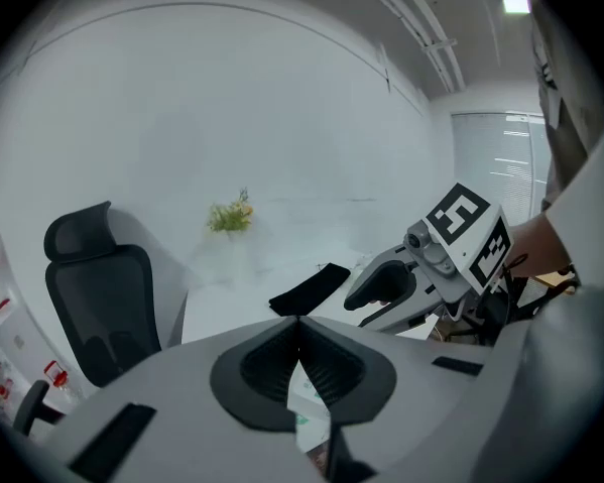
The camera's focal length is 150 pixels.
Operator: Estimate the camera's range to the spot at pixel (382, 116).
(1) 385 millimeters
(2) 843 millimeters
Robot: (2)
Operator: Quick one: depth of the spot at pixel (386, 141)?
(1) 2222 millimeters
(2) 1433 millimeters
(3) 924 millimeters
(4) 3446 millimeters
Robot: (3)
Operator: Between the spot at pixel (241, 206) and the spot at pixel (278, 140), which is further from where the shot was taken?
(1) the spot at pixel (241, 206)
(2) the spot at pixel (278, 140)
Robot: (2)
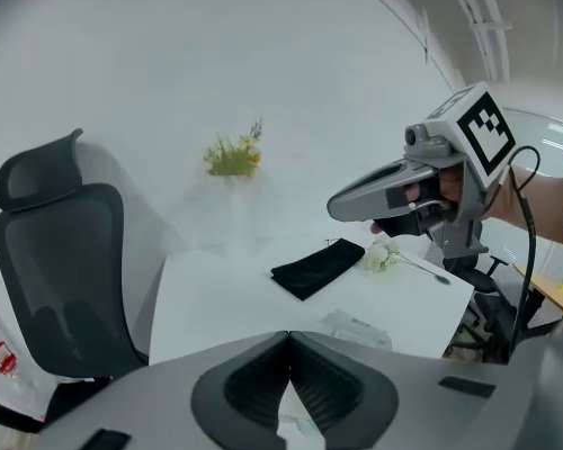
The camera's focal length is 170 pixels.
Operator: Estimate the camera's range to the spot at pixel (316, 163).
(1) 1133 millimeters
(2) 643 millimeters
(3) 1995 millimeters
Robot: (2)
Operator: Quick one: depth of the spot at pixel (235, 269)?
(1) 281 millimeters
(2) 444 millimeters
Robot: (2)
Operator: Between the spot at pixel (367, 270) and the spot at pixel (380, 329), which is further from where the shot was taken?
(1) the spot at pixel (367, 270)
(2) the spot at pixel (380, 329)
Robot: (1)
